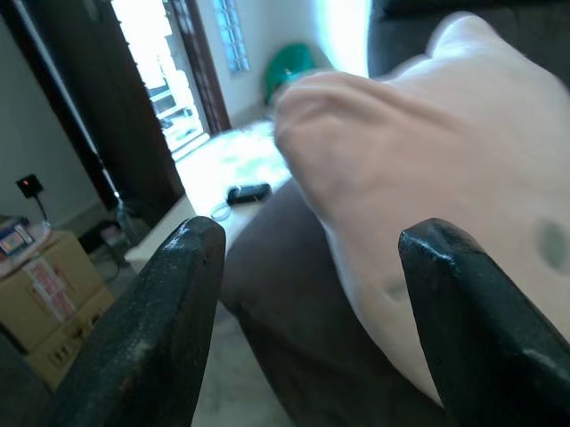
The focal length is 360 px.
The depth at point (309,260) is 16 in.
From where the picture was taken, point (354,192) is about 11 in away.
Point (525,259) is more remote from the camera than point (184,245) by 8 in.
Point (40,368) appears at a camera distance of 34 in.
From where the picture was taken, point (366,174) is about 11 in away.
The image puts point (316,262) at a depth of 16 in.
